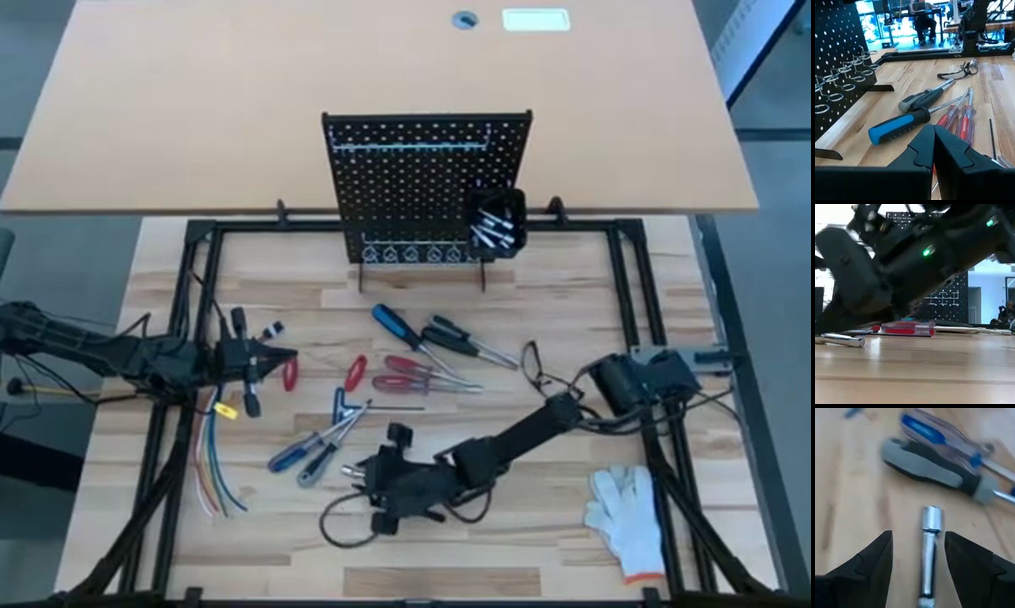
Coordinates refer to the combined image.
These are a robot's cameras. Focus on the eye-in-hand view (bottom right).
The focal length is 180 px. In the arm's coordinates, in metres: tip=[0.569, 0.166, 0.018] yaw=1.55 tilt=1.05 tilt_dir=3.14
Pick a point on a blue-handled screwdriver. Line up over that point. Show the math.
Blue-handled screwdriver: pixel (936, 437)
Spot straight below the gripper: (919, 550)
Error right in the picture ≈ 0.020 m
Error up in the picture ≈ 0.099 m
Picture right, in the arm's axes = (cos(yaw), sin(yaw)) = (cos(1.55), sin(1.55)) = (0.021, 1.000)
Picture up, in the arm's axes = (-sin(yaw), cos(yaw)) = (-1.000, 0.021)
Move = error right × picture right + error up × picture up = 0.020 × (0.021, 1.000) + 0.099 × (-1.000, 0.021) = (-0.099, 0.022) m
Goal = tip + move = (0.569, 0.166) + (-0.099, 0.022) = (0.470, 0.188) m
Distance to move = √((-0.099)² + 0.022²) = 0.101 m
Lined up already (within 0.02 m)? 0.101 ≥ 0.02, so no
